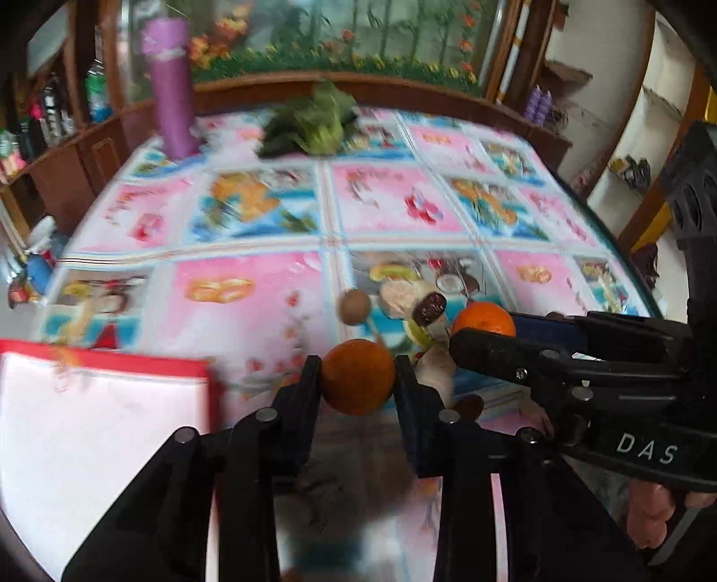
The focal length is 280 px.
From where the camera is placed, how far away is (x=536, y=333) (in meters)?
0.12

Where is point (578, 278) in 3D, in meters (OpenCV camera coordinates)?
(0.267, -0.021, 0.252)

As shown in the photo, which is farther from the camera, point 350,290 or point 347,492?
point 350,290

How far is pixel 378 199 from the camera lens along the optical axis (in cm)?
27.2

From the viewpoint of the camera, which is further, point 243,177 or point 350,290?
point 243,177

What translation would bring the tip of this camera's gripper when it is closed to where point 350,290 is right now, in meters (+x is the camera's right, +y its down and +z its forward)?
(-0.003, -0.038, 0.045)

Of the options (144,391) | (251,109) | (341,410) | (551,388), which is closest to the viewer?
(551,388)

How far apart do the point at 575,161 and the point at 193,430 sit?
1886 mm

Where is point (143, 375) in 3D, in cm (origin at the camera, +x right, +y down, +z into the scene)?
(-13.0, 4.9, 12.7)

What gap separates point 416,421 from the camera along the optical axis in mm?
77

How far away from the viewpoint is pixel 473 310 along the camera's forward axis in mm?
123

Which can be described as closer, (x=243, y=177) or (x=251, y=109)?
(x=243, y=177)

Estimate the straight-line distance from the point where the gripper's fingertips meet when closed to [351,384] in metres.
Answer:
0.03

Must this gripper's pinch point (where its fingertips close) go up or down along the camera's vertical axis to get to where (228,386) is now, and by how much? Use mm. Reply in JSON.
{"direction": "down", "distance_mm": 19}

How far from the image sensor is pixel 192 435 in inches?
2.48

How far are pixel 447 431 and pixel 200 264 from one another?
20.7cm

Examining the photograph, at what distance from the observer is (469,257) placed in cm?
23.6

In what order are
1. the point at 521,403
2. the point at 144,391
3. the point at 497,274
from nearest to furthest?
the point at 144,391
the point at 521,403
the point at 497,274

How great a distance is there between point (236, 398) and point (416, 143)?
0.42 m

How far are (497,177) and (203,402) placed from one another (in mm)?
462

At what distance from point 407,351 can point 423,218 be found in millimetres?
147

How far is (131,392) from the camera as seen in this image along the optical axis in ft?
0.40

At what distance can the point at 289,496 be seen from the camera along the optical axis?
114mm

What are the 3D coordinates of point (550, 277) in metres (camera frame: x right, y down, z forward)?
(0.207, -0.019, 0.241)

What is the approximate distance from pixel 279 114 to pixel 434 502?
1.157 feet

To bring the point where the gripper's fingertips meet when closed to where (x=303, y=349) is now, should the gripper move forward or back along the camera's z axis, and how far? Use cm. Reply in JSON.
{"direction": "forward", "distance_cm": 3.7}

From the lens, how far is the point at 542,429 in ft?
0.48
